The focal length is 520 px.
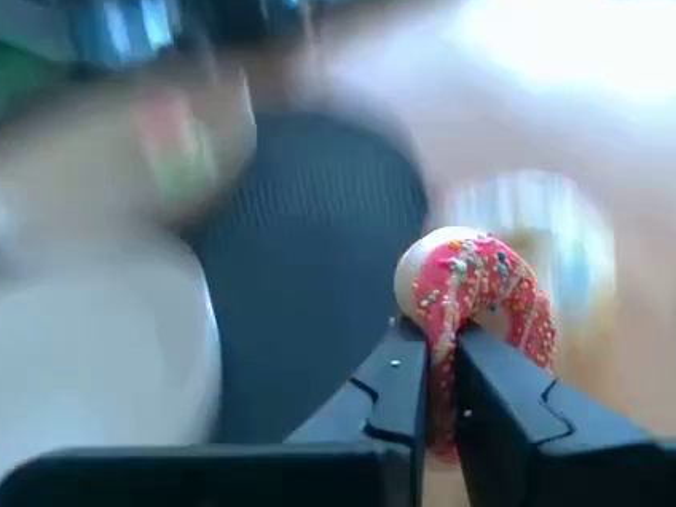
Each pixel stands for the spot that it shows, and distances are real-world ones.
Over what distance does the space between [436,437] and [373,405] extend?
0.030 m

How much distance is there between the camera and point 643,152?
0.296m

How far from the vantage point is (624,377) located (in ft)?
0.651

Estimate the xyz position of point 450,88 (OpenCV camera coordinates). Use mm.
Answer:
(93, -136, 418)

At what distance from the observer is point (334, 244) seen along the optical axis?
305mm

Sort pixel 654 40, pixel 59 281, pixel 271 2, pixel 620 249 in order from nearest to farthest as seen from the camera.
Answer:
1. pixel 620 249
2. pixel 59 281
3. pixel 654 40
4. pixel 271 2

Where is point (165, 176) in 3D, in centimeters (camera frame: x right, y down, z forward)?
(-13.1, -5.9, 41.1)

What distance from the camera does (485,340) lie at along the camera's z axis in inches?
3.52

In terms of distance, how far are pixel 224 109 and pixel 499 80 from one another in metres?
0.226

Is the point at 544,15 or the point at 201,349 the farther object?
the point at 544,15

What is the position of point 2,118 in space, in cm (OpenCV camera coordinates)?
(-35.4, -14.4, 58.6)

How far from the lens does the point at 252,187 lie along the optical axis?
377mm

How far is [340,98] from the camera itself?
17.90 inches

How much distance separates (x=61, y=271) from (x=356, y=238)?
0.176 metres

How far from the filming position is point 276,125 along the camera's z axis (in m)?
0.439

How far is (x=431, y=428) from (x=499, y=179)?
0.819 ft

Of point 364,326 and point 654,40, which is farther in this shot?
point 654,40

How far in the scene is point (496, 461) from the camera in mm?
69

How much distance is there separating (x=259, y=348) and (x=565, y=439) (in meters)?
0.216

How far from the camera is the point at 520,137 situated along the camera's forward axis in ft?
1.116

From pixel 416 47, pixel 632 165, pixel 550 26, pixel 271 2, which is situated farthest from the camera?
pixel 271 2

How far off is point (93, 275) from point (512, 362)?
289 millimetres

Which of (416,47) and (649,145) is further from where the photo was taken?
(416,47)
